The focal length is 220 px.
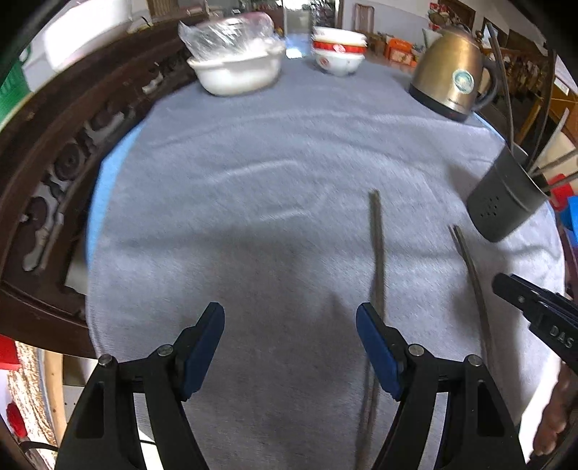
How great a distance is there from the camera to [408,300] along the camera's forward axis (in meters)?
0.157

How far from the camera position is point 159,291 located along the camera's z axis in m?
0.162

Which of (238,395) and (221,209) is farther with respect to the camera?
(221,209)

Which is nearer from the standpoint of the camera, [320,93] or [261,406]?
[261,406]

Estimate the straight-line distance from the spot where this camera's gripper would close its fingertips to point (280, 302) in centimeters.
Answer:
3.0

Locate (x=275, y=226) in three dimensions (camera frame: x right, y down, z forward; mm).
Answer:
(-11, -19, 190)

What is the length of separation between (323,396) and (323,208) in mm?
156

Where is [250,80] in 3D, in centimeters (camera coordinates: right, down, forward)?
(-6.4, -28.5, 29.4)

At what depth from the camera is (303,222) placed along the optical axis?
0.191 metres

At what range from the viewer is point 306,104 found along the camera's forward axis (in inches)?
11.51

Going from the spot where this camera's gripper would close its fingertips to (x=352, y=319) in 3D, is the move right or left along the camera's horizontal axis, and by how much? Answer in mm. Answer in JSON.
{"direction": "right", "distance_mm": 47}

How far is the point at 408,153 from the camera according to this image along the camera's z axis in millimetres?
240

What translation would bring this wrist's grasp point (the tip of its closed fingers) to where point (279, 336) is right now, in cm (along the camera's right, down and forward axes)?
(-0.6, 2.7, 1.8)

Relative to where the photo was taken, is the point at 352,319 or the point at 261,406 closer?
the point at 261,406

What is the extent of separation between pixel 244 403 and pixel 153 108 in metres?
0.503

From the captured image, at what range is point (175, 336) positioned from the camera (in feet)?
0.477

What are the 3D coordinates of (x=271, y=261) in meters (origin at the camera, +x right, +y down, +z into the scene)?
(-0.013, 0.010, 0.175)

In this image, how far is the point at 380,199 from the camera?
204 millimetres

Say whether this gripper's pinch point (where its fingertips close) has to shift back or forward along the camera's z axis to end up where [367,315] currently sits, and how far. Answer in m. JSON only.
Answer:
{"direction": "back", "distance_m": 0.031}

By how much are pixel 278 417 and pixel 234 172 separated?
22.7 centimetres

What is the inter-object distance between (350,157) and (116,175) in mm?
314

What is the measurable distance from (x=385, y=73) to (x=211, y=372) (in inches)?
27.21

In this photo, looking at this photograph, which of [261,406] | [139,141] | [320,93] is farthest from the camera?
[320,93]

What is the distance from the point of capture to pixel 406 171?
8.77 inches

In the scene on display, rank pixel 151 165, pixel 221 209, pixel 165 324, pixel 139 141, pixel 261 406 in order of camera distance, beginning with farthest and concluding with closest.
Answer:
pixel 139 141, pixel 151 165, pixel 221 209, pixel 165 324, pixel 261 406

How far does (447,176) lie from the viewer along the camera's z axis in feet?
0.734

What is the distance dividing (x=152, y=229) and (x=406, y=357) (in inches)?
8.90
